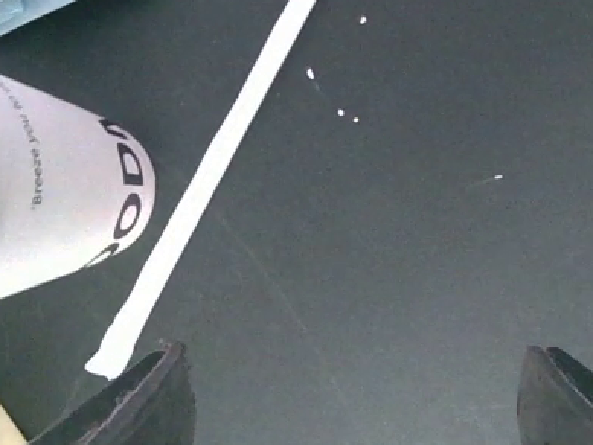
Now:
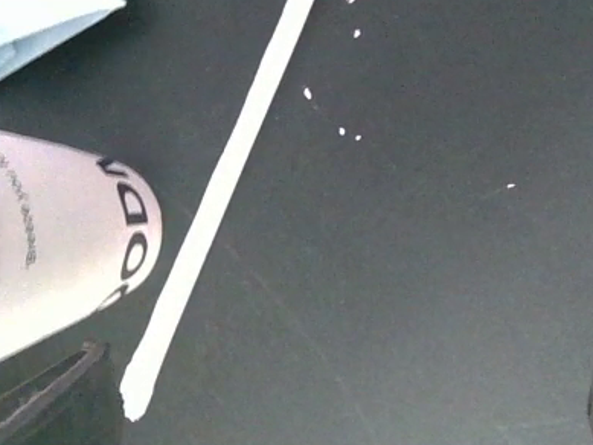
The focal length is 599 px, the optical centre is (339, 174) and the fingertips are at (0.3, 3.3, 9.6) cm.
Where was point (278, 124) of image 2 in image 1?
[279, 100]
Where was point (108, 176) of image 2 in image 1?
[110, 135]
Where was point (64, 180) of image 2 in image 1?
[71, 134]
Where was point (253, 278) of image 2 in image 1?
[242, 248]
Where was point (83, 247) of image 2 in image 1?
[82, 203]
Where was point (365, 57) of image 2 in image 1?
[369, 43]
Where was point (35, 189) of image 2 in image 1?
[45, 138]
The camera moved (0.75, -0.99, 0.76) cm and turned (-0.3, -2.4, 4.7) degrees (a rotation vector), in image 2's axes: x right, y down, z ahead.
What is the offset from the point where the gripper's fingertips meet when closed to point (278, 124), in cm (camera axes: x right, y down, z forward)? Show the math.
In image 1: (279, 100)
Lens distortion: small
Corrected for the turn = (279, 100) rotated by (0.3, 2.4, -4.7) degrees = (298, 101)
Shift in y = 101 − 124 = -23 px
Pixels from centre = 101 − 174 = -73 px
Depth = (focal length × move down − pixels from centre × move ahead) ÷ shift = (599 × (-0.99) − (-73) × 0.76) ÷ (-23) = (-593.01 − (-55.48)) ÷ (-23) = -537.53 ÷ (-23) = 23.4 cm
Right of the camera = (x − centre x) × depth ÷ focal length = (278 − 339) × 23.4 ÷ 599 = -2.4 cm
Down from the camera = (y − centre y) × depth ÷ focal length = (124 − 174) × 23.4 ÷ 599 = -2.0 cm
From the fingertips = (right, down, depth) − fingertips = (-2.4, -2.0, 23.4) − (0.3, 3.3, 9.6) = (-2.7, -5.3, 13.8) cm
Would the fingertips close on that exact spot? no
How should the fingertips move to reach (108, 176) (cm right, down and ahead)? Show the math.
In image 1: (110, 135)
Lens distortion: small
Corrected for the turn = (110, 135) rotated by (0.3, 2.4, -4.7) degrees = (136, 150)
Shift in x = 136 − 108 = 28 px
Pixels from centre = 136 − 339 = -203 px
Depth = (focal length × move right − pixels from centre × move ahead) ÷ shift = (599 × 0.75 − (-203) × 0.76) ÷ 28 = (449.25 − (-154.28)) ÷ 28 = 603.53 ÷ 28 = 21.6 cm
Right of the camera = (x − centre x) × depth ÷ focal length = (108 − 339) × 21.6 ÷ 599 = -8.3 cm
Down from the camera = (y − centre y) × depth ÷ focal length = (176 − 174) × 21.6 ÷ 599 = 0.1 cm
From the fingertips = (right, down, depth) − fingertips = (-8.3, 0.1, 21.6) − (0.3, 3.3, 9.6) = (-8.6, -3.2, 12.0) cm
Would the fingertips close on that exact spot? no
